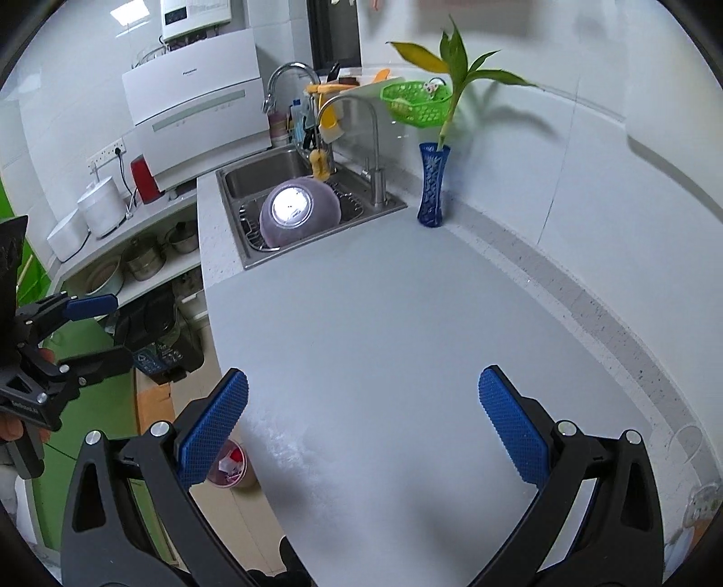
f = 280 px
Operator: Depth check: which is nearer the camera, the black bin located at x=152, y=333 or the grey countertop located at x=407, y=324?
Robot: the grey countertop
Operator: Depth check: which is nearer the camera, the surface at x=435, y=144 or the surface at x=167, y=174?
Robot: the surface at x=435, y=144
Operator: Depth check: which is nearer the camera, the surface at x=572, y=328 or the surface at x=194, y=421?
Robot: the surface at x=194, y=421
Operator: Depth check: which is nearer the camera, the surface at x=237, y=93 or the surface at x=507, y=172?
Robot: the surface at x=507, y=172
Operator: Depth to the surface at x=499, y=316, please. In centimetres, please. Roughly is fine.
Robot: The camera is 40 centimetres from the surface at x=499, y=316.
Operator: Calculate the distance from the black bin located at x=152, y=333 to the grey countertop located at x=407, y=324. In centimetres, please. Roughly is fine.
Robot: That's roughly 119 centimetres.
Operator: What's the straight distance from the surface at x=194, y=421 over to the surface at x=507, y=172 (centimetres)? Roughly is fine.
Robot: roughly 53 centimetres
